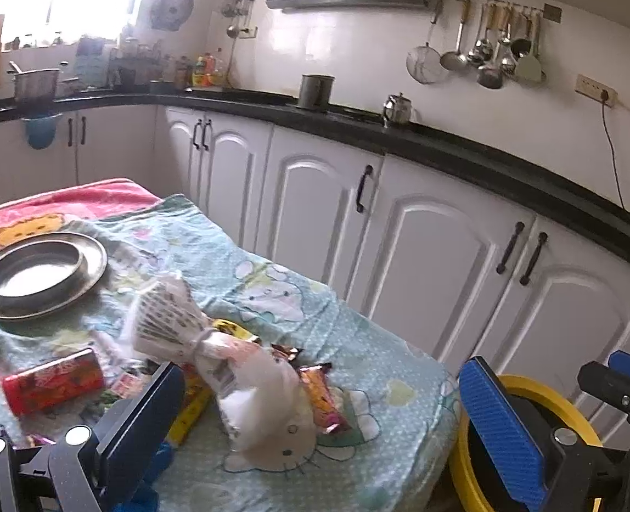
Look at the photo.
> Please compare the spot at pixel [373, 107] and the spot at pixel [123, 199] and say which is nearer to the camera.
the spot at pixel [123, 199]
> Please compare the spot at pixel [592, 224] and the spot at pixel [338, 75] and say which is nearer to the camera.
the spot at pixel [592, 224]
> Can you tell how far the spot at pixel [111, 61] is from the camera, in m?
1.5m
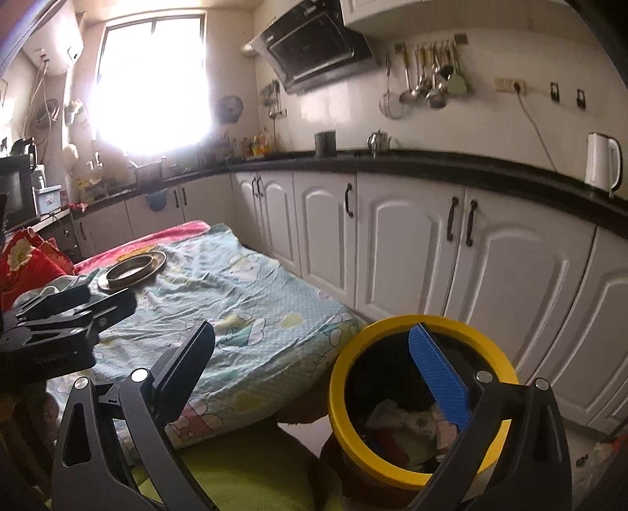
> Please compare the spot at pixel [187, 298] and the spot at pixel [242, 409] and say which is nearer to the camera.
the spot at pixel [242, 409]
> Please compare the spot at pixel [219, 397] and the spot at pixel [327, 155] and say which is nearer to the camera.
the spot at pixel [219, 397]
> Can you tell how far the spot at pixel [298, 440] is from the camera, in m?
0.3m
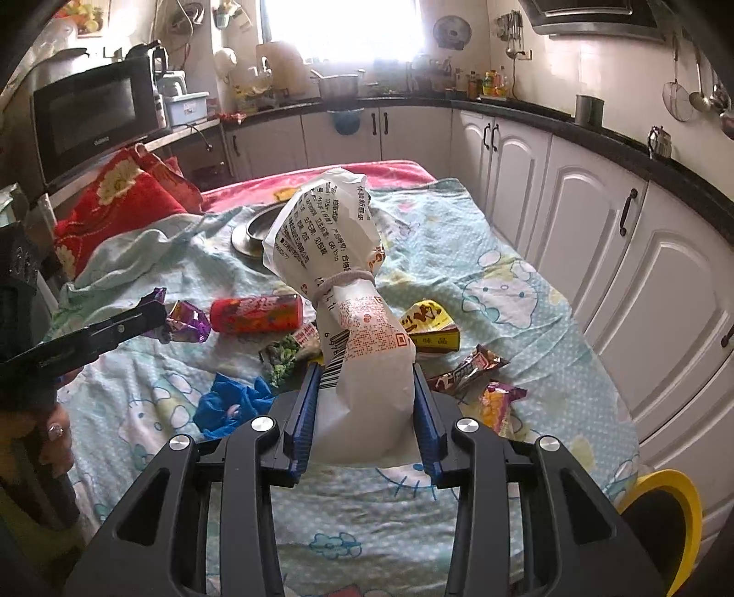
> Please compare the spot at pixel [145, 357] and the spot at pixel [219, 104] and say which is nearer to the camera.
the spot at pixel [145, 357]
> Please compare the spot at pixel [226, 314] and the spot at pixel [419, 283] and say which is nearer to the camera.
the spot at pixel [226, 314]
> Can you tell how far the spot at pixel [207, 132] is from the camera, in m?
1.1m
